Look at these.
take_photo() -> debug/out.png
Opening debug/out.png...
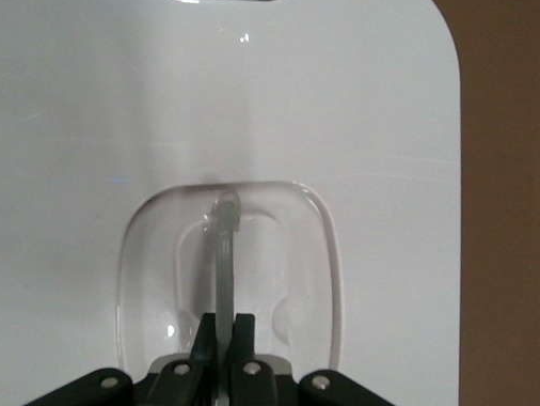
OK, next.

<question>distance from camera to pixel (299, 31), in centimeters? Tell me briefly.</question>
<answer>Approximately 17.1 centimetres.</answer>
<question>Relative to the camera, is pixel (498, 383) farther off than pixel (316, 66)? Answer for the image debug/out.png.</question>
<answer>yep</answer>
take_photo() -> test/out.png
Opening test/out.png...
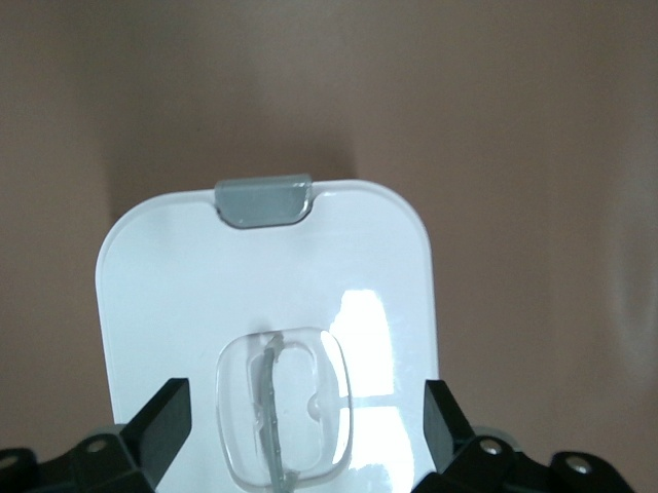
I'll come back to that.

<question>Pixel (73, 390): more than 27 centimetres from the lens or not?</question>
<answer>yep</answer>
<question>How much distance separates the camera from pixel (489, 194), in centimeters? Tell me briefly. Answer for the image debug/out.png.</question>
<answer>It's roughly 39.3 centimetres from the lens.</answer>
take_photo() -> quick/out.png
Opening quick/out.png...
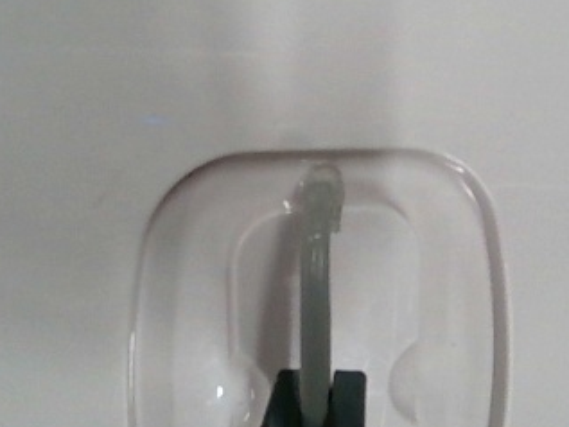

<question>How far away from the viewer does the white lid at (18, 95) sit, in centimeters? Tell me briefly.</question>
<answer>16.2 centimetres.</answer>
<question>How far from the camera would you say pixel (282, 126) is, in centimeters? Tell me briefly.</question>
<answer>Somewhere near 16.8 centimetres.</answer>
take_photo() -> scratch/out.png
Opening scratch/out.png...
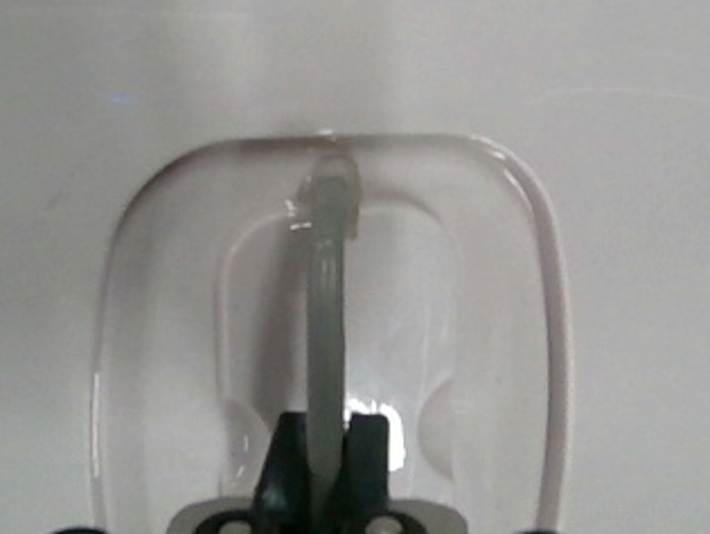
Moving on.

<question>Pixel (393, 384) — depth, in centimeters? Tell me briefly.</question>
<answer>Roughly 18.8 centimetres from the viewpoint.</answer>
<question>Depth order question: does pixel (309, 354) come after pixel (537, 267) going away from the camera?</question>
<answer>nope</answer>
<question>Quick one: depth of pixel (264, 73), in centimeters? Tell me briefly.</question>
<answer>Approximately 17.0 centimetres.</answer>
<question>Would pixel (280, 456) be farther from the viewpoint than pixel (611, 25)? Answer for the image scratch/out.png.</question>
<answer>nope</answer>
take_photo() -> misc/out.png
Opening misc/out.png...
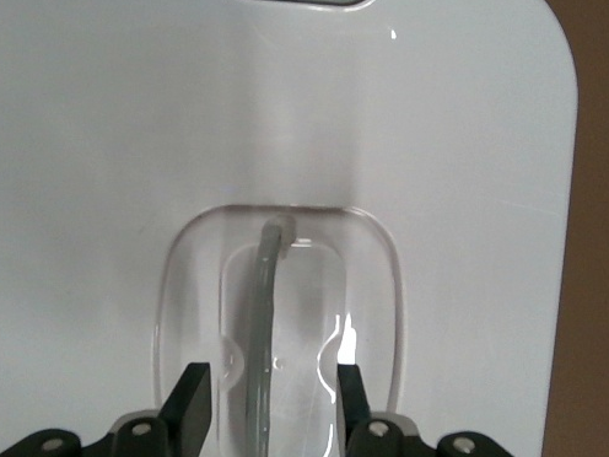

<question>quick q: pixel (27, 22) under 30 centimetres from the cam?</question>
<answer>yep</answer>
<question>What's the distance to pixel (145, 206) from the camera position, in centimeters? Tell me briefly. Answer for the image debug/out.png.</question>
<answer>Around 17.1 centimetres.</answer>
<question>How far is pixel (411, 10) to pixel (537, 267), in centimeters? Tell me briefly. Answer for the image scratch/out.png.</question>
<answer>Around 6.1 centimetres.</answer>
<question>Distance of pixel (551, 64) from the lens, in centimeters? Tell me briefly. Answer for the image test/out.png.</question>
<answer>It's 45.6 centimetres away.</answer>
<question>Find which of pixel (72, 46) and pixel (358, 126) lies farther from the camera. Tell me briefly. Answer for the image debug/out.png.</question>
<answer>Pixel (358, 126) is deeper.</answer>
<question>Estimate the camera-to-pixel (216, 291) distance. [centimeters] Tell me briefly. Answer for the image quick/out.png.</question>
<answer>Roughly 17.5 centimetres from the viewpoint.</answer>
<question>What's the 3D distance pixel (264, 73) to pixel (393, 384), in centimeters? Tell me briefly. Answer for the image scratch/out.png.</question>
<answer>About 7.0 centimetres, straight-line.</answer>
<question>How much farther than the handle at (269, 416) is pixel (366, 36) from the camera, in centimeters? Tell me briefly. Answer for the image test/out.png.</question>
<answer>Looks like 13.4 centimetres.</answer>
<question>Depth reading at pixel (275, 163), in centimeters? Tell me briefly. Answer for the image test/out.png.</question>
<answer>Estimated at 41.8 centimetres.</answer>
